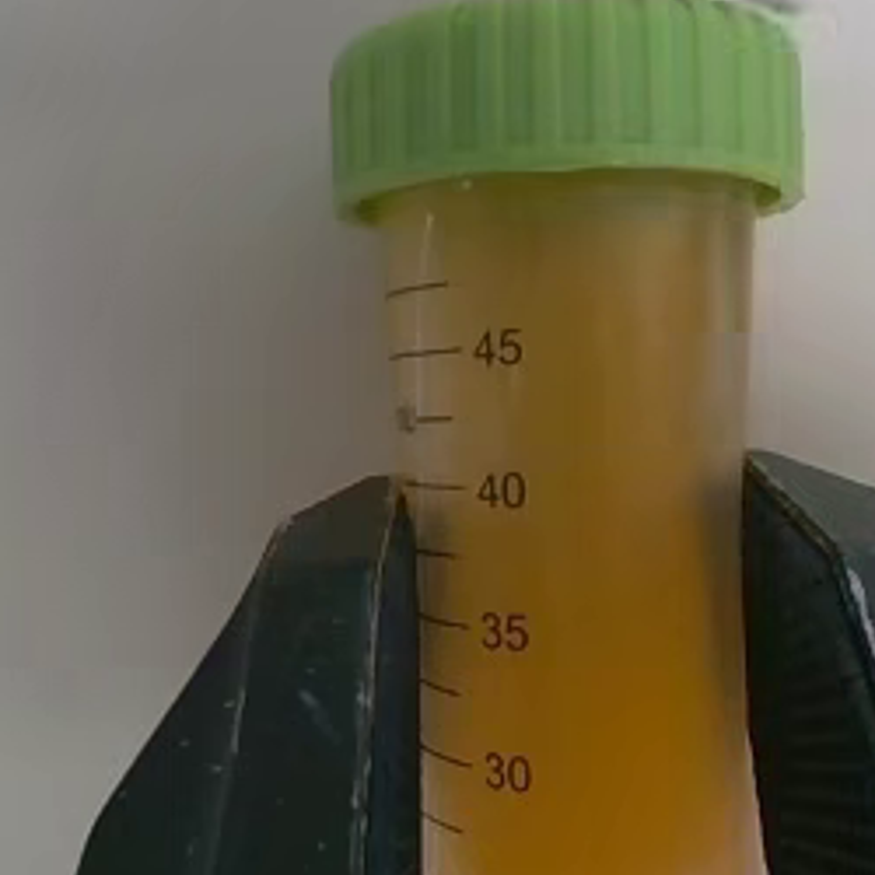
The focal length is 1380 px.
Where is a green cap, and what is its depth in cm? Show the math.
Position in the image: (551, 82)
Edge pixels: (333, 105), (798, 97)
Size in the image = √((798 − 333)² + (105 − 97)²) = 465 px
True size ≈ 3.1 cm
Distance from the camera = focal length × true size ÷ size in the image = 1380 × 3.1 ÷ 465 = 9.2 cm
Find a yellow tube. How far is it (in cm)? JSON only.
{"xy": [565, 309], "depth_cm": 8.8}
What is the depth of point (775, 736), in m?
0.09
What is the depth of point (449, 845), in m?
0.09
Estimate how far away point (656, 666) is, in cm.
8.9
